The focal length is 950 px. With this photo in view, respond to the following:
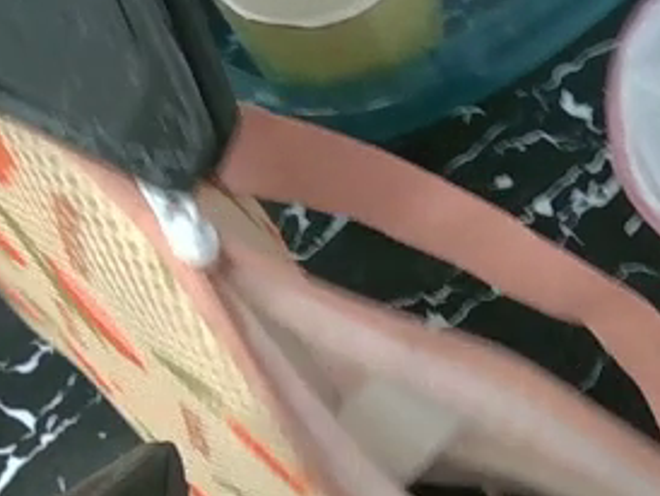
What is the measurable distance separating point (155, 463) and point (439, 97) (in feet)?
0.791

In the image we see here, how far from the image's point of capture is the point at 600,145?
1.342 ft

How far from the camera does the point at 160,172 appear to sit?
0.147 metres

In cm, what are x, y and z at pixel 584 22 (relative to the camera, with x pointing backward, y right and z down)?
(-35.9, 9.7, -8.5)

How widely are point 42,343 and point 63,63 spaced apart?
0.309 metres

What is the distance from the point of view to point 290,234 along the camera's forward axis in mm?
425

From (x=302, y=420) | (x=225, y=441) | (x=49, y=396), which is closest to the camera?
(x=302, y=420)

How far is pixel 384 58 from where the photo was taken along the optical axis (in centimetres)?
34.8

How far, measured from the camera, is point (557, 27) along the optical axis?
355 millimetres

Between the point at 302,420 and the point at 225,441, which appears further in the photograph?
the point at 225,441

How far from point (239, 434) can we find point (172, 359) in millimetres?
19

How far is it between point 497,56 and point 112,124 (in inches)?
9.07

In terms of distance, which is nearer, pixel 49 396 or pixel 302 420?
pixel 302 420

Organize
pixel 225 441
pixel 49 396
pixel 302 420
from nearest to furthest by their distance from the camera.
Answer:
1. pixel 302 420
2. pixel 225 441
3. pixel 49 396

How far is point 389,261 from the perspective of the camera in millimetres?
410

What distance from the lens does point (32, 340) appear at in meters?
0.433

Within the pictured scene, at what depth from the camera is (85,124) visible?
0.479 ft

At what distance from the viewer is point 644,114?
0.390 meters

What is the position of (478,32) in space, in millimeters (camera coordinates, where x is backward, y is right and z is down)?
(-347, 54, -78)

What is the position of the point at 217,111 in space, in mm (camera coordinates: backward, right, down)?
(-148, -16, -20)

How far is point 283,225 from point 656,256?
163 millimetres

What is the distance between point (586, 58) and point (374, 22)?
13.8 cm
